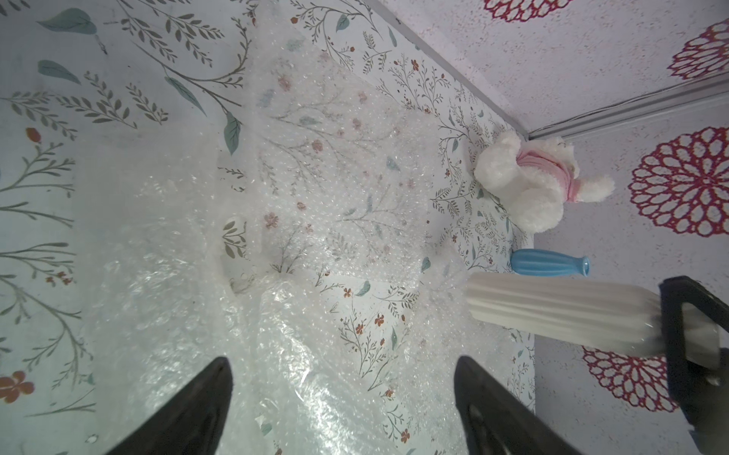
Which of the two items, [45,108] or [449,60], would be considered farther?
[449,60]

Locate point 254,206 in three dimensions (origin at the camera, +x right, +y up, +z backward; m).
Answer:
(-0.094, 0.018, -0.259)

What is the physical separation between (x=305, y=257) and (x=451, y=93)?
15.62 inches

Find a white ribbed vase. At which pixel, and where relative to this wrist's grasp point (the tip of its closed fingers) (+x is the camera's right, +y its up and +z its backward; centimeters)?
[553, 311], offset (21.0, -3.2, -16.3)

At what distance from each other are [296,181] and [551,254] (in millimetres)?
566

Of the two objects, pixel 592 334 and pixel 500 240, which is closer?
pixel 592 334

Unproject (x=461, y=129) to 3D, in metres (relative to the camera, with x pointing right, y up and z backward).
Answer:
(0.216, 0.170, -0.481)

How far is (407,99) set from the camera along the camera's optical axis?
1.304 ft

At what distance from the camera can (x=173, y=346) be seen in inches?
6.00

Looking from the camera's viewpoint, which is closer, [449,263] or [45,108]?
[45,108]

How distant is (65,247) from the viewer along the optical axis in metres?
0.184

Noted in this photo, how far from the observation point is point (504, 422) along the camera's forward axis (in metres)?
0.067

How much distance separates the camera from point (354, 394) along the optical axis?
234mm

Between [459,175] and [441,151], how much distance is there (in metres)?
0.064

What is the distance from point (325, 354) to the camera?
22.0 cm

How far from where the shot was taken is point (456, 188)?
0.461m

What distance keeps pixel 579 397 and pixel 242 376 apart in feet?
2.733

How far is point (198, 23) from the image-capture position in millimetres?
239
